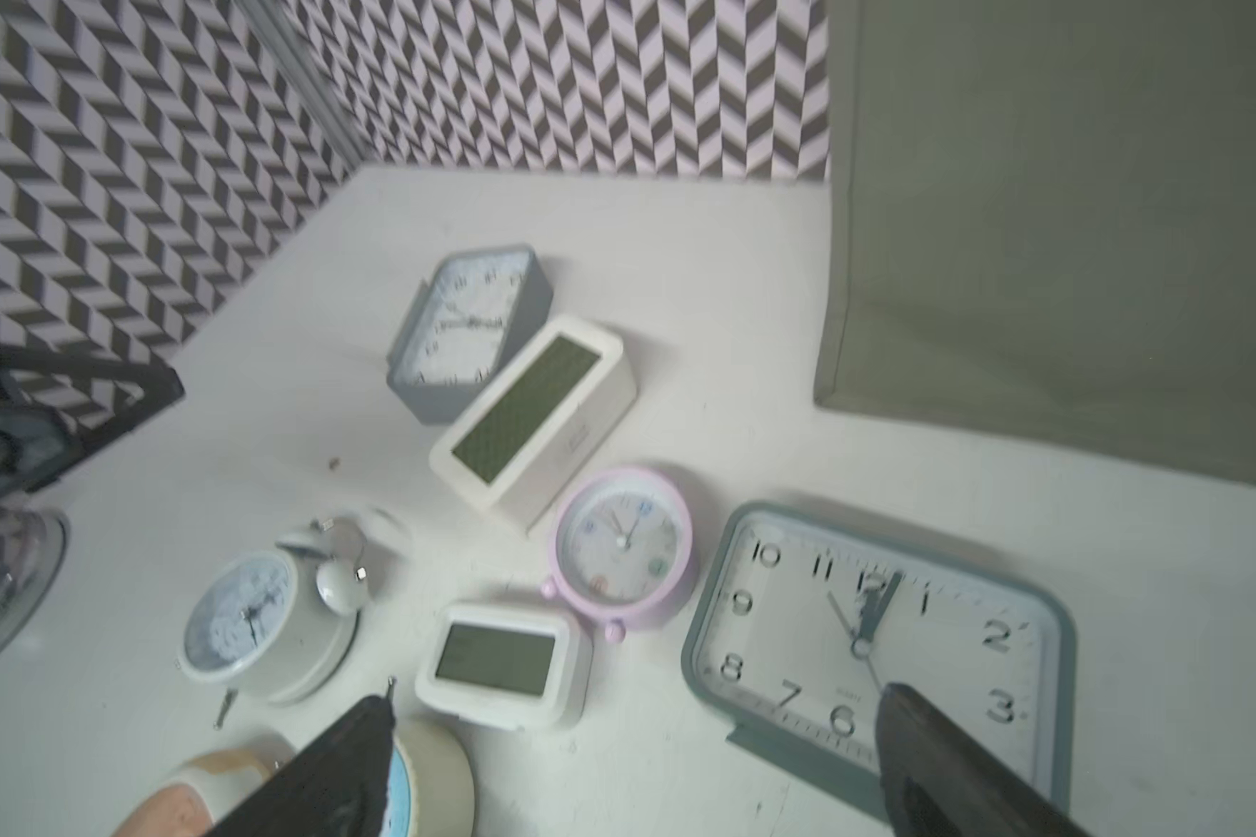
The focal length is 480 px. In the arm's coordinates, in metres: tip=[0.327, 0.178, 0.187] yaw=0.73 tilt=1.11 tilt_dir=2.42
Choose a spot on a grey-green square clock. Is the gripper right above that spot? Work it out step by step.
Grey-green square clock: pixel (872, 629)
Going straight down, the gripper lands at: (687, 781)
Offset right in the picture ≈ 0.094 m
Offset up in the picture ≈ 0.055 m
Picture right, in the arm's axes = (cos(yaw), sin(yaw)) = (cos(0.73), sin(0.73)) = (0.745, 0.667)
Picture up, in the arm's axes = (-sin(yaw), cos(yaw)) = (-0.667, 0.745)
Move = offset right * picture right + offset up * picture up = 0.094 * (0.745, 0.667) + 0.055 * (-0.667, 0.745) = (0.033, 0.104) m
Target = tip + move = (0.327, 0.178) + (0.033, 0.104) = (0.360, 0.282) m
Length of the move = sqrt(0.033^2 + 0.104^2) = 0.109 m
Lined up (within 0.02 m)? 0.109 >= 0.02, so no
